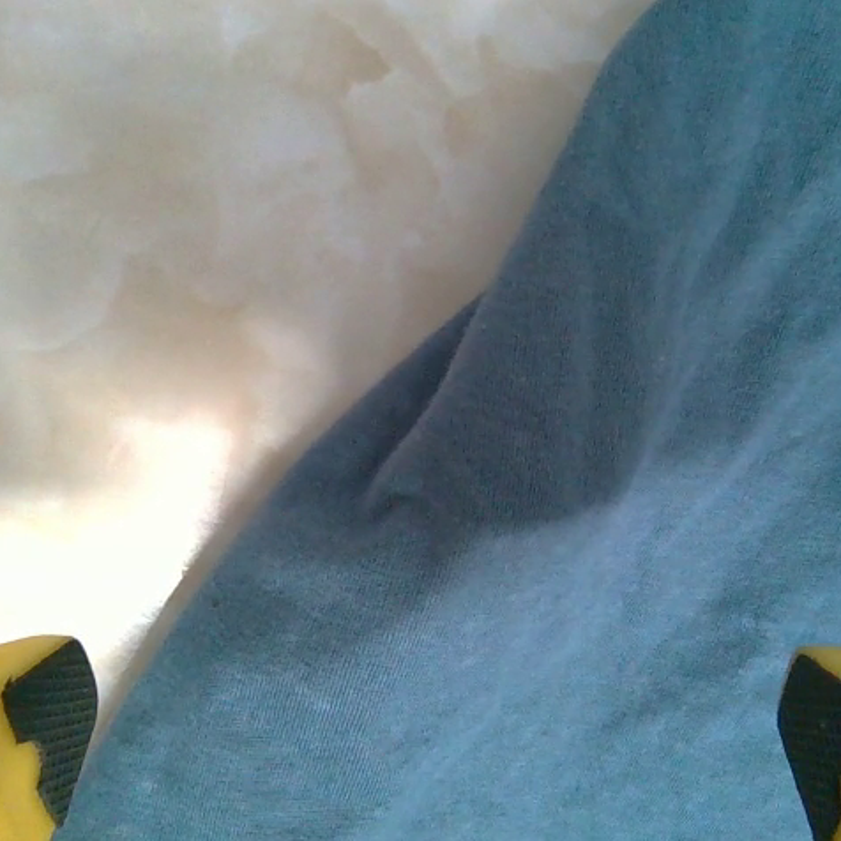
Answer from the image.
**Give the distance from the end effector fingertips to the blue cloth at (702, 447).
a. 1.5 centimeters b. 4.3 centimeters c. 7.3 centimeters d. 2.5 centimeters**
c

